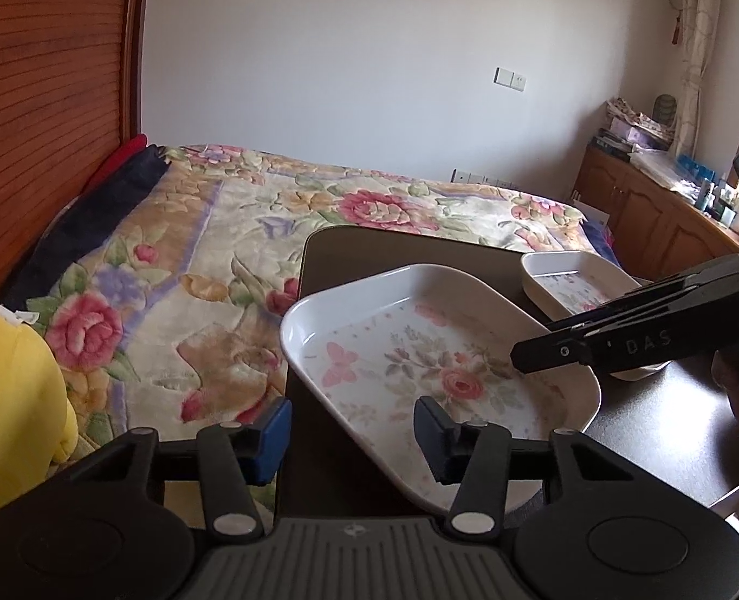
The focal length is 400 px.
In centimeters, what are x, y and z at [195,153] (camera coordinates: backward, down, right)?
(-104.3, -42.9, -50.1)

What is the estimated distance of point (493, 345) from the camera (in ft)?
0.78

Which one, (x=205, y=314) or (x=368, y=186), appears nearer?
(x=205, y=314)

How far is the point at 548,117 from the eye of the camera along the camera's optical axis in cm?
185.6

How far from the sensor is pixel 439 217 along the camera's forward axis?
3.572 ft

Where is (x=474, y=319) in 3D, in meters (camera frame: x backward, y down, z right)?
(-0.254, 0.012, 0.068)

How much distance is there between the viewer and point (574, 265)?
351 mm

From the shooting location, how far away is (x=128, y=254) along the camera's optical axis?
22.40 inches

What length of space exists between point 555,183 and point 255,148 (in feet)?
5.38

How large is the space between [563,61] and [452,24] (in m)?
0.63

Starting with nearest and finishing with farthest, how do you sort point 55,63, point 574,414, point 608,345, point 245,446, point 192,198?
point 245,446 → point 608,345 → point 574,414 → point 55,63 → point 192,198

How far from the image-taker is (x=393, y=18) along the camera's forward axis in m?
1.54

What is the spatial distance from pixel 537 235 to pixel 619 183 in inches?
41.13

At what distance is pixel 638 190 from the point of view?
1.58m

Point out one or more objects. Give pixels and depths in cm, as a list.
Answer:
- white floral plate [440, 371]: 21.2 cm
- dark brown table [353, 252]: 30.9 cm

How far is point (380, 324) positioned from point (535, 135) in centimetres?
210.6

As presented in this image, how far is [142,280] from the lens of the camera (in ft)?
1.83

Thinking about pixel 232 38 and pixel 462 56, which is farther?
pixel 462 56
